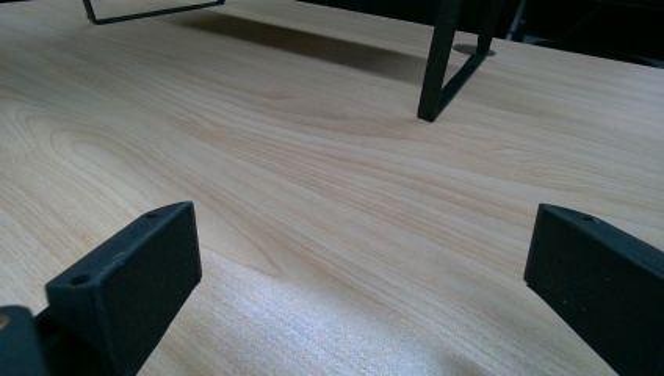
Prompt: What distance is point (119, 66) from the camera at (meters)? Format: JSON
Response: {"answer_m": 0.389}

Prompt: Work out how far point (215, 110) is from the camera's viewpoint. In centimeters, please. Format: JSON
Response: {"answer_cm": 31.3}

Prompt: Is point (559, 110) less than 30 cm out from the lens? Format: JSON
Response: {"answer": false}

